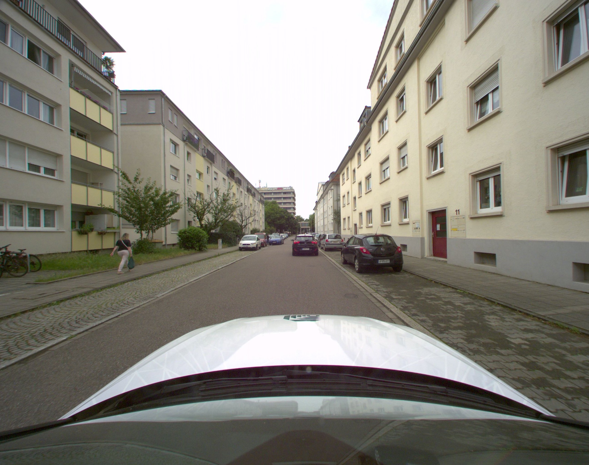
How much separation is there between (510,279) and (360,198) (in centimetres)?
1655

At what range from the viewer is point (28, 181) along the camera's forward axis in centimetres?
1070

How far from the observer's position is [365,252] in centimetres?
803

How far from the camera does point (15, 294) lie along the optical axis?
5.86m

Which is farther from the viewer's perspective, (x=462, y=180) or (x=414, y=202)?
(x=414, y=202)

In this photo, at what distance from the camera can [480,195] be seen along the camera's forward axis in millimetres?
7667

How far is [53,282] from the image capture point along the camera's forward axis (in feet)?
23.2

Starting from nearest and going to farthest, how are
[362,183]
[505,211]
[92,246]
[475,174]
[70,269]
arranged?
1. [505,211]
2. [475,174]
3. [70,269]
4. [92,246]
5. [362,183]

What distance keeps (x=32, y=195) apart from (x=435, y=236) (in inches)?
772

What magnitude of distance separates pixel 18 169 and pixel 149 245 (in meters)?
6.65

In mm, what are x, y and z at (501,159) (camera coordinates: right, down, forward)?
(6042, -2099, 6570)

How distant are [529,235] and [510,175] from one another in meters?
1.76

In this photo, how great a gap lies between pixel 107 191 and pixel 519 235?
22127mm

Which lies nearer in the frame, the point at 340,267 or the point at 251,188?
the point at 340,267

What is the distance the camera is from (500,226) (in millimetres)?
6656

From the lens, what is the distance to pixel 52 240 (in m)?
11.7

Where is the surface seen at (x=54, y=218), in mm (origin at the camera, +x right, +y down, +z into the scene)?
(-13616, -683, 12288)

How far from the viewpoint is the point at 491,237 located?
696cm

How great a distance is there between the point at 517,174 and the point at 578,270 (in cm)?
271

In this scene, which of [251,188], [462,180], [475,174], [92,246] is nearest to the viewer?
[475,174]

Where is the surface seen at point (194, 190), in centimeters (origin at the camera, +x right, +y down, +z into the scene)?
(-1315, -511, 2778)

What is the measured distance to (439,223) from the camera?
33.2 ft

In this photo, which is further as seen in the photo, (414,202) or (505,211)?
(414,202)
